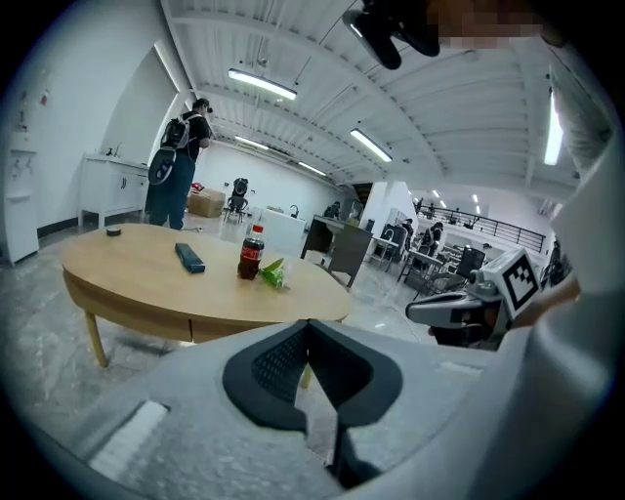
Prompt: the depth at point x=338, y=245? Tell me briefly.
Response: Roughly 1.60 m.

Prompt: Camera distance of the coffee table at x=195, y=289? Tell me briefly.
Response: Estimated at 0.29 m.

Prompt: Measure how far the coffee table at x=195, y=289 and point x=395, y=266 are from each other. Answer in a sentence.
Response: They're about 4.99 m apart.

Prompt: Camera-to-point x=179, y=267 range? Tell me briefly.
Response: Approximately 0.33 m.

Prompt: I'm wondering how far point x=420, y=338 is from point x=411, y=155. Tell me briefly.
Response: roughly 3.66 m

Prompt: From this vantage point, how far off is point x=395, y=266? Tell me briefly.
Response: Roughly 4.27 m.

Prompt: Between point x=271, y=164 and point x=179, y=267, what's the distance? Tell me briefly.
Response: Around 5.58 m.

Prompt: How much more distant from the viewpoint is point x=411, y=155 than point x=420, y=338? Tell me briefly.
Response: by 1.57 m

